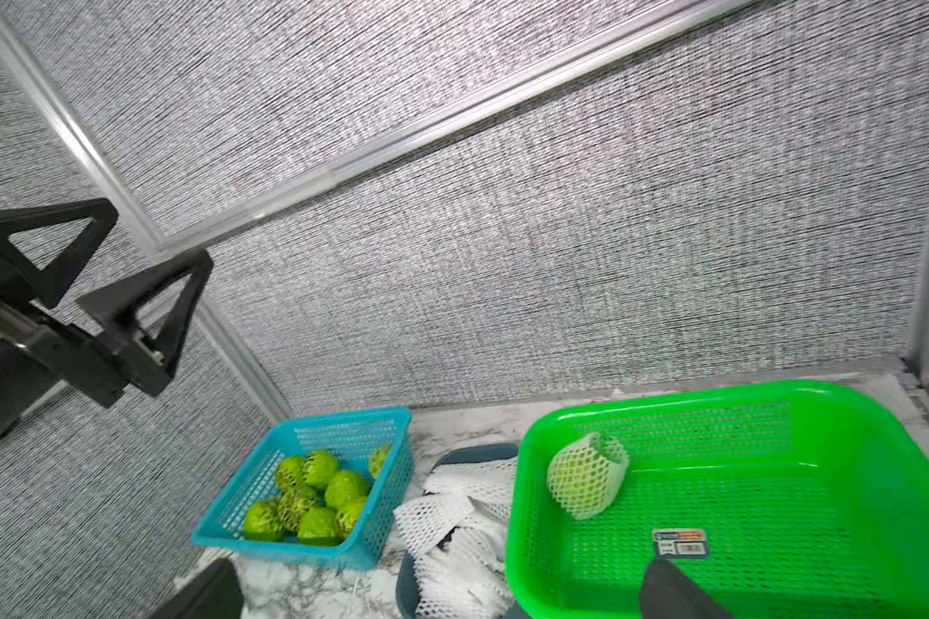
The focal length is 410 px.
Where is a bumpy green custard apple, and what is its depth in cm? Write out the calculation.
Pixel: (346, 485)
Opposite edges: (325, 497), (363, 477)
Size in the image = √((363 − 325)² + (497 − 477)²) = 43 px
Physical size ≈ 7.0 cm
Depth = focal length × physical size ÷ size in the image = 410 × 7.0 ÷ 43 = 66.7 cm
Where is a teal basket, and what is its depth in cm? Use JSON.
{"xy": [350, 434], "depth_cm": 78.5}
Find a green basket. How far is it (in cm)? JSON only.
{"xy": [853, 564], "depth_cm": 40.5}
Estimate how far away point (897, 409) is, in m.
0.517
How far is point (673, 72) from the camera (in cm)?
43.7
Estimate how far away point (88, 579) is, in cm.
72.1
